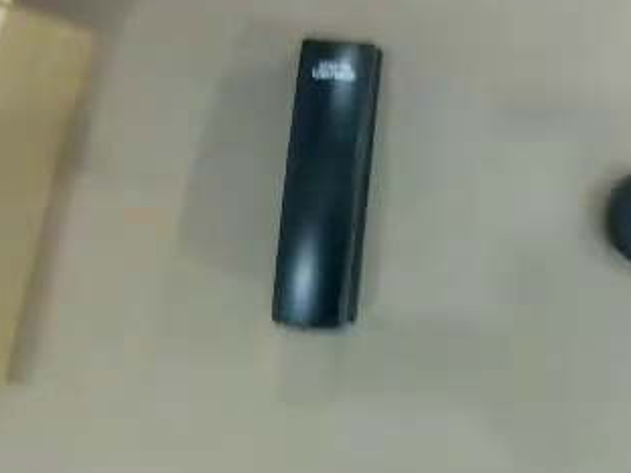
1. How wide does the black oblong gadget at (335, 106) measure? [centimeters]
The width across the black oblong gadget at (335, 106) works out to 3 centimeters.
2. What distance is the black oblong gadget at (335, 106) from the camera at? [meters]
Looking through the camera, the black oblong gadget at (335, 106) is about 0.27 meters away.
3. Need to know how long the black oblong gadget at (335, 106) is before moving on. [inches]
Along its longest axis, the black oblong gadget at (335, 106) measures 4 inches.
